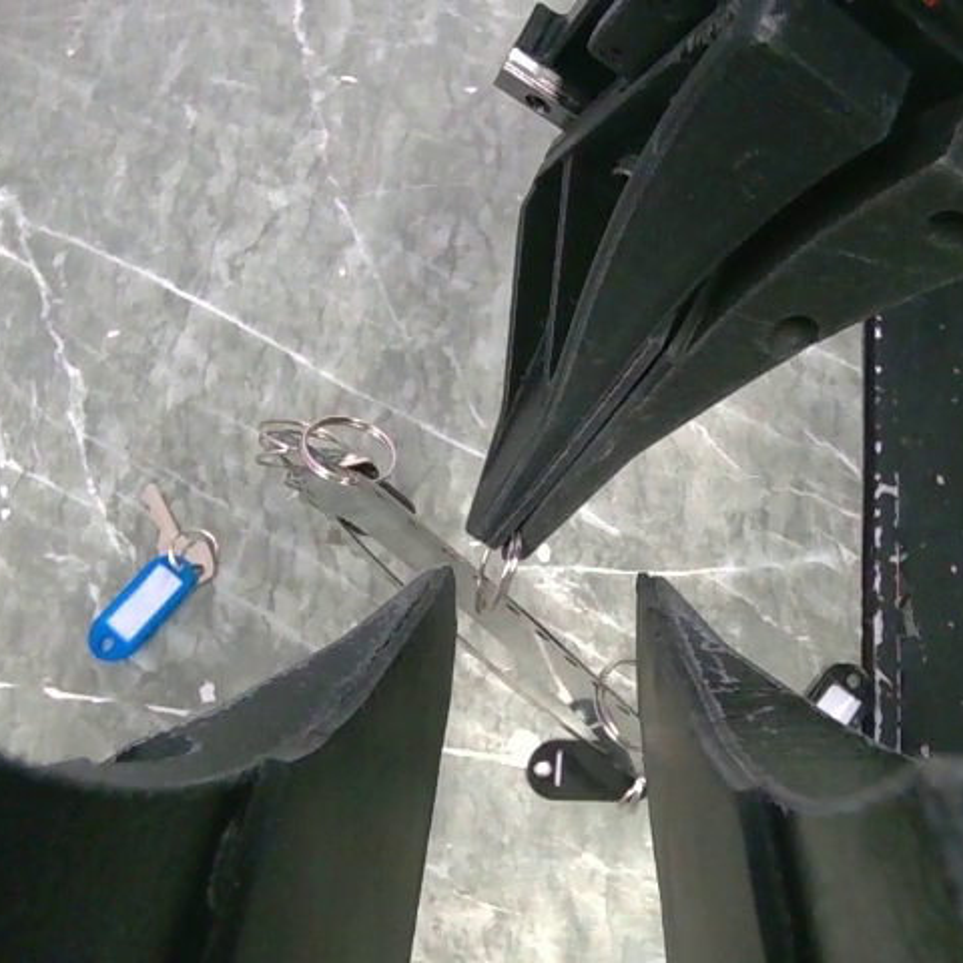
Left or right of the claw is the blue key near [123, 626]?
Left.
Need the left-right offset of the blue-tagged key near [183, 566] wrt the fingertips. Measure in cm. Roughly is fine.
16 centimeters to the left.
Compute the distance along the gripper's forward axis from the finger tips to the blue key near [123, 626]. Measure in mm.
89 millimeters.
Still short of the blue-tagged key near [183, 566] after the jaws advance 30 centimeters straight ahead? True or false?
False.
